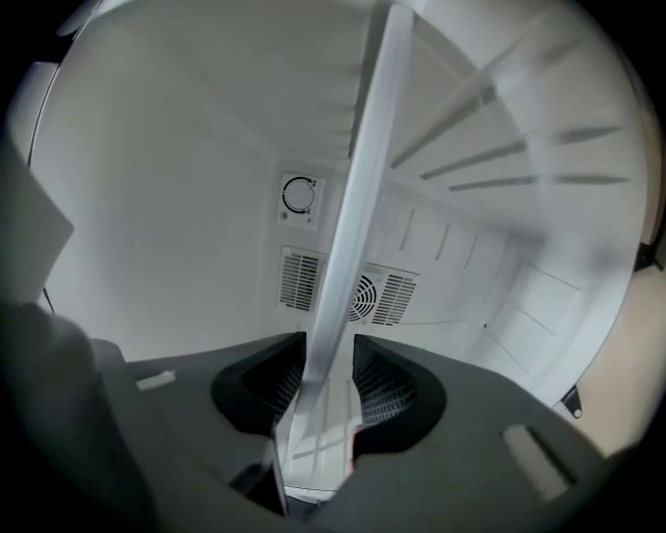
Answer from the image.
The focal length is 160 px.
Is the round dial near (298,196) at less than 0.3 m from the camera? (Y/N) Y
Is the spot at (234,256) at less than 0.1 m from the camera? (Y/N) N
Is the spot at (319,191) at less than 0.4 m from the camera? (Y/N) Y
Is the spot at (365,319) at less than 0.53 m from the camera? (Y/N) Y
